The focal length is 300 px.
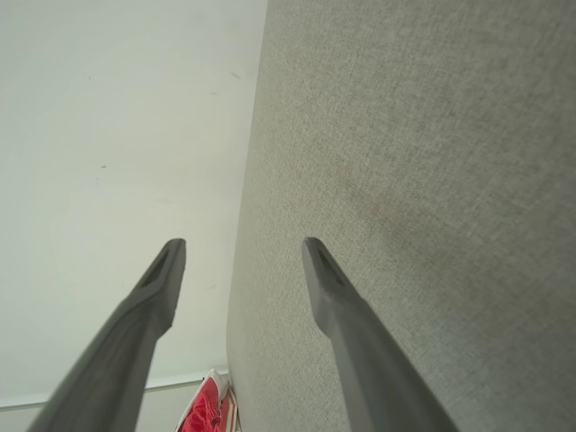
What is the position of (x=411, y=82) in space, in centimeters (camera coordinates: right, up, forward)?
(4.6, 5.1, 11.6)

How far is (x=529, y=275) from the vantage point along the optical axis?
0.286 feet

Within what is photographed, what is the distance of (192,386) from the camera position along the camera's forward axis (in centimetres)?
103.8

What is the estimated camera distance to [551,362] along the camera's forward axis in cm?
8.3

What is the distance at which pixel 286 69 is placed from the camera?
22.6cm

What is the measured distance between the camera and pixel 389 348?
0.220ft

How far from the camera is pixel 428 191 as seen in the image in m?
0.11

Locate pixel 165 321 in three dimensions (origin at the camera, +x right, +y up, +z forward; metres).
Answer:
(-0.035, -0.030, 0.080)

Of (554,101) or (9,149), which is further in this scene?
(9,149)

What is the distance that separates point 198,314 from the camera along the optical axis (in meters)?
0.86

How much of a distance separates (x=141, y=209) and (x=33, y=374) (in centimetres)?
72.8

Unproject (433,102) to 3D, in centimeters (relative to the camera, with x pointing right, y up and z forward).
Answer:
(5.1, 4.0, 10.9)

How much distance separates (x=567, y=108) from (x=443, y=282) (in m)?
0.06

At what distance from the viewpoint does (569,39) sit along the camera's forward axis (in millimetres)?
74

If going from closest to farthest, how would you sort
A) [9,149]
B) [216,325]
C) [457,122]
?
[457,122]
[9,149]
[216,325]

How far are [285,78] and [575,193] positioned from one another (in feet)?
0.64

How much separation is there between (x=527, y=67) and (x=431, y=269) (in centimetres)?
6.8

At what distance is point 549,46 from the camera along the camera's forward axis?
7.8 cm

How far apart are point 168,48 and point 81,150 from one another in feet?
0.79

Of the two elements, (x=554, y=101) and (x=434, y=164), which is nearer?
(x=554, y=101)

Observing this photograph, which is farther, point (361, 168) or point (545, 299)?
point (361, 168)

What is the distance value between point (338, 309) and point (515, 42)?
8.8cm

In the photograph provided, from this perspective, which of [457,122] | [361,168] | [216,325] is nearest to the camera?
[457,122]
